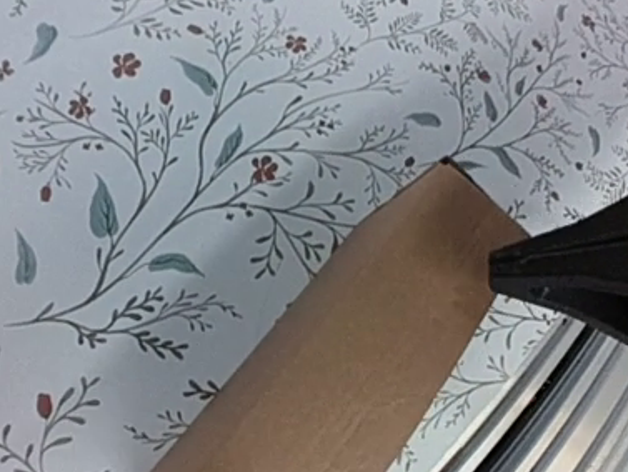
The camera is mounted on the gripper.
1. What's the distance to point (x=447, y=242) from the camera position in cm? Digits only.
21.7
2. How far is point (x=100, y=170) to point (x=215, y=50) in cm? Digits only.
9.9
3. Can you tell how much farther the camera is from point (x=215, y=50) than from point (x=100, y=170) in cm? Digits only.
4.2
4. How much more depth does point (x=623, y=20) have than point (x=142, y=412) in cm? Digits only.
25.2
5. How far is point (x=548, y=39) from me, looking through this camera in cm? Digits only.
43.3
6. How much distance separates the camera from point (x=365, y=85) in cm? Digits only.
34.5
